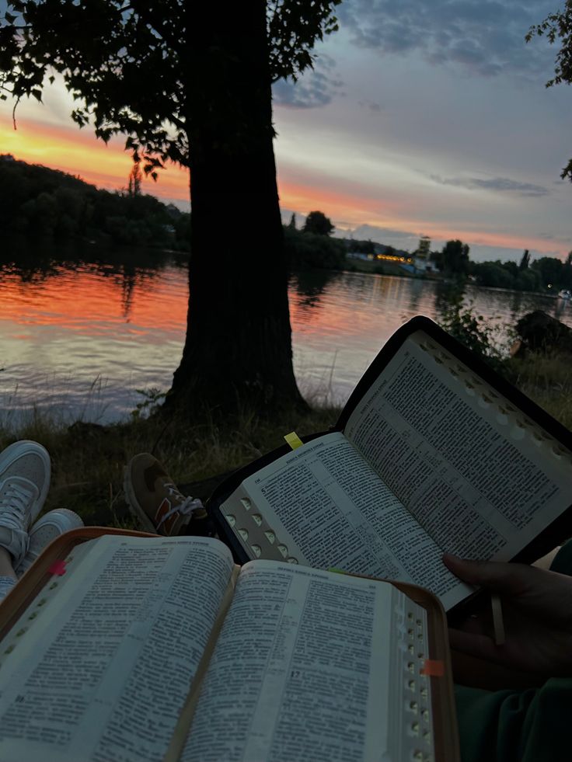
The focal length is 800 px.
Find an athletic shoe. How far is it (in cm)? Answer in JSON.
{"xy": [158, 497], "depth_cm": 128.1}
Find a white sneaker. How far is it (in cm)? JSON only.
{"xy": [47, 534], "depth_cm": 124.4}
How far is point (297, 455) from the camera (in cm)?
100.6
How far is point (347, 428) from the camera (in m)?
1.067
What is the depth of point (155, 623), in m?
0.757
